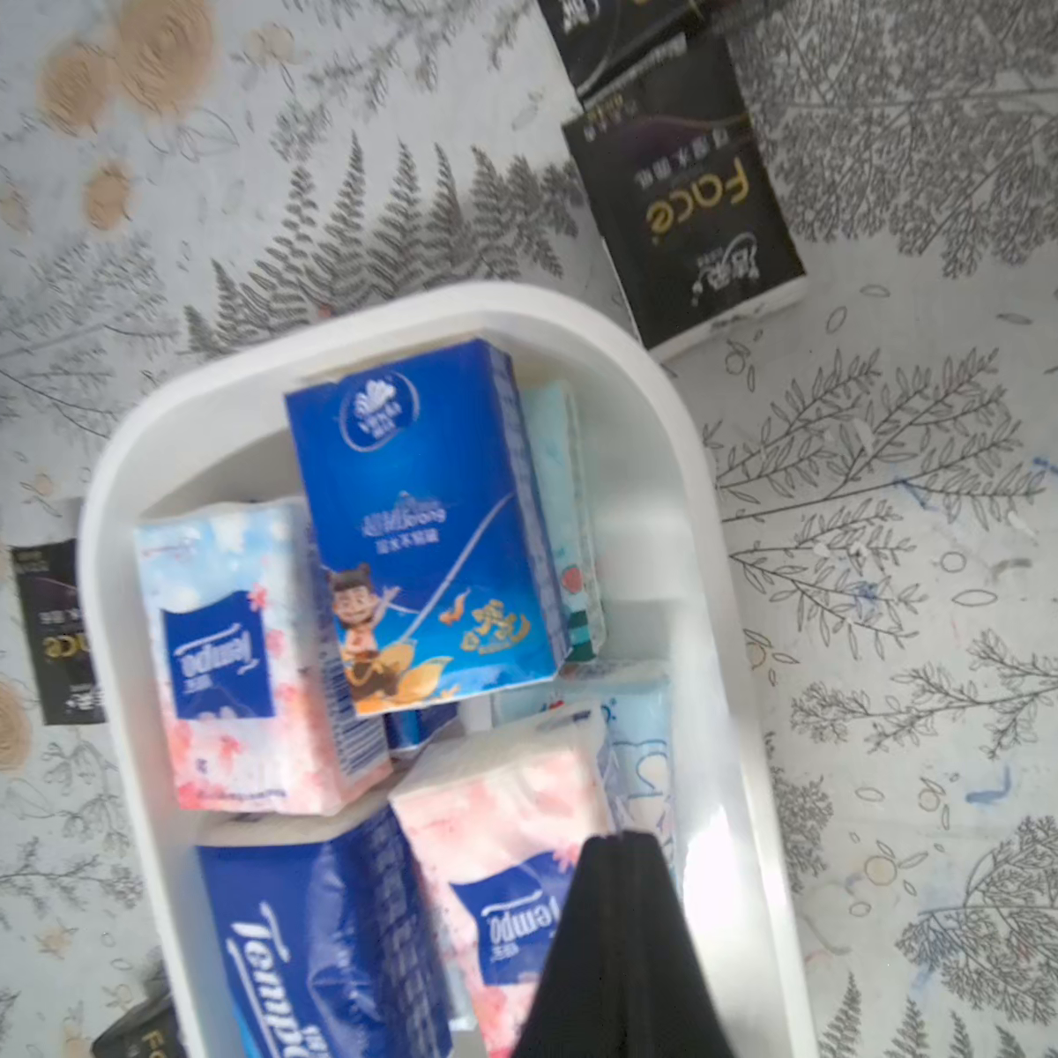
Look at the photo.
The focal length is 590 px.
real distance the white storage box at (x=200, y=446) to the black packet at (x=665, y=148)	14 centimetres.
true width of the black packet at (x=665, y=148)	4 centimetres.
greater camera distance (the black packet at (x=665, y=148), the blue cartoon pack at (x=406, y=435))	The black packet.
